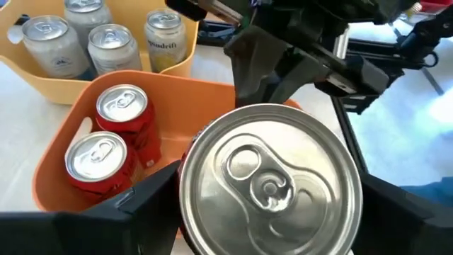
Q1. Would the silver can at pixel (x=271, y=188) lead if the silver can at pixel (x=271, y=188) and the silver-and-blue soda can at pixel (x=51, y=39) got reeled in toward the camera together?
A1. yes

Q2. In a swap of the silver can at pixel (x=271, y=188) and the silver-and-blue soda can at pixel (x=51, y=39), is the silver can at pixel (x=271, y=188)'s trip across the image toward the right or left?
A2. left

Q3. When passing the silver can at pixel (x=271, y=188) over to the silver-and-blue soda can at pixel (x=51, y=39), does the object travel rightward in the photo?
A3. no

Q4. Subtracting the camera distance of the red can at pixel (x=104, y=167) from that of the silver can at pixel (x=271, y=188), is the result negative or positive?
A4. negative

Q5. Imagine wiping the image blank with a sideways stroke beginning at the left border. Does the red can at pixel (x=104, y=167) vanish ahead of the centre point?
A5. yes

